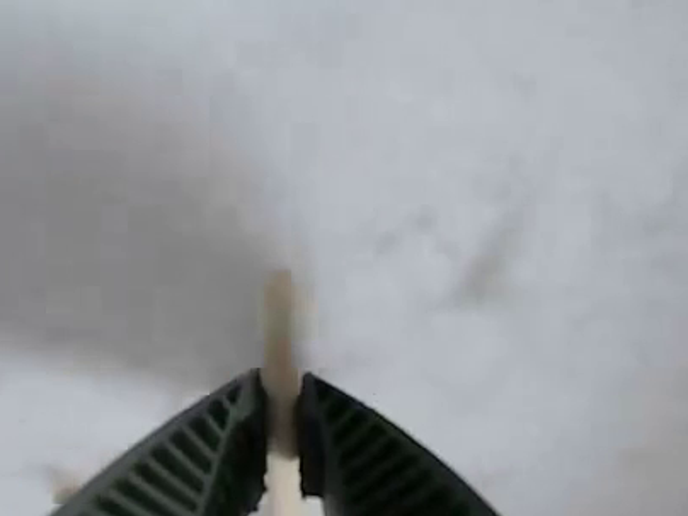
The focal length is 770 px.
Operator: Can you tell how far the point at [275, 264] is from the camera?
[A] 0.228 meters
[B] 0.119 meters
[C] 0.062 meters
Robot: [B] 0.119 meters
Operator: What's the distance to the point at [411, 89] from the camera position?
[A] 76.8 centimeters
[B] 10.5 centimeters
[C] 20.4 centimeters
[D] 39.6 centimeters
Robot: [B] 10.5 centimeters
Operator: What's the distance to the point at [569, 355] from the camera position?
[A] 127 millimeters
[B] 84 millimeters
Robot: [A] 127 millimeters
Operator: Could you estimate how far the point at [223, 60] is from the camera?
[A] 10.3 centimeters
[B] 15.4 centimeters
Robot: [A] 10.3 centimeters
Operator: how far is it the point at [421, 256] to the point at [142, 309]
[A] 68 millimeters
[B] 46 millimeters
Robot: [B] 46 millimeters
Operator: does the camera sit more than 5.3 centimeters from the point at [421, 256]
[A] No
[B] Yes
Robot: [B] Yes
